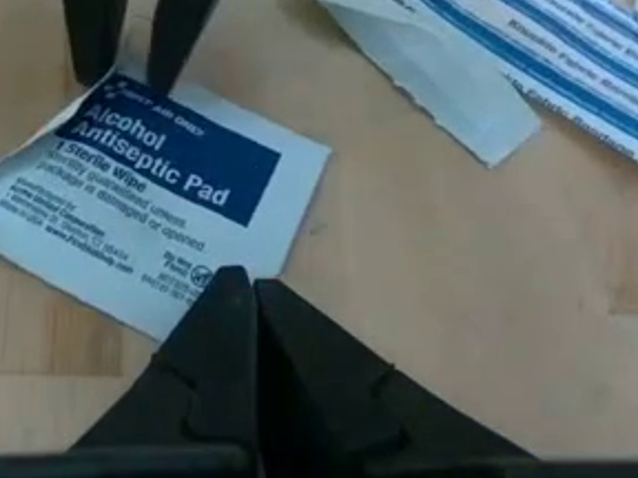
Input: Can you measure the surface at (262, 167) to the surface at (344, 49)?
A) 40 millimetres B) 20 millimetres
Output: A
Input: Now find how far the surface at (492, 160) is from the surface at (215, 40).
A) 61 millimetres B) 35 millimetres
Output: A
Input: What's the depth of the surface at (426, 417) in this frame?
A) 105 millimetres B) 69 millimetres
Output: B
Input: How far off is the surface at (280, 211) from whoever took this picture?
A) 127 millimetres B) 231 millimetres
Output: A
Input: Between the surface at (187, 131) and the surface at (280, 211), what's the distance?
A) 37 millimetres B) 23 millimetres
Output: B
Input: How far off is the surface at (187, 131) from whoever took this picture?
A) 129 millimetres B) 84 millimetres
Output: A
